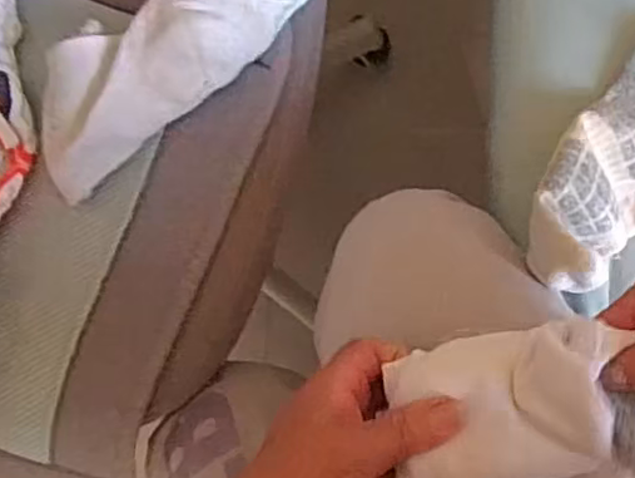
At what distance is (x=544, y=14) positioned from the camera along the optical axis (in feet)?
1.605

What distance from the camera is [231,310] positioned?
554 millimetres

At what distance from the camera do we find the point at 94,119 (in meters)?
0.529

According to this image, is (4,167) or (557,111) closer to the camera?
(557,111)

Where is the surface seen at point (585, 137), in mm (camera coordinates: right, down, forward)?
(155, -58, 421)

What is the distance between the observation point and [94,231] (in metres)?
0.544

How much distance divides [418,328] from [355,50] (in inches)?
24.35

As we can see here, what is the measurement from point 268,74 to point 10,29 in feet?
0.614

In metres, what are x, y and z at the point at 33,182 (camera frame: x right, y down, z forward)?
(-0.189, -0.036, 0.561)

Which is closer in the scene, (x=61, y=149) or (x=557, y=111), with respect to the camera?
(x=557, y=111)

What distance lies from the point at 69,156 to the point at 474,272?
0.280 metres

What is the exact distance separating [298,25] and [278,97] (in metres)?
0.055

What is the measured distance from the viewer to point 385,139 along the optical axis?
100.4 cm

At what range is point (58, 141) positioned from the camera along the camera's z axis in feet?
1.760

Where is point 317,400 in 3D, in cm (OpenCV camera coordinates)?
(0.1, 7.5, 34.7)

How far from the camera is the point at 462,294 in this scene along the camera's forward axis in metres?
0.430

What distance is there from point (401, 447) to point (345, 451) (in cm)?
2.6

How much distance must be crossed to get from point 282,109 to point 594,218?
9.47 inches

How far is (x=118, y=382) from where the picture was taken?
53.0 cm

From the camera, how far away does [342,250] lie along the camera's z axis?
1.598 ft
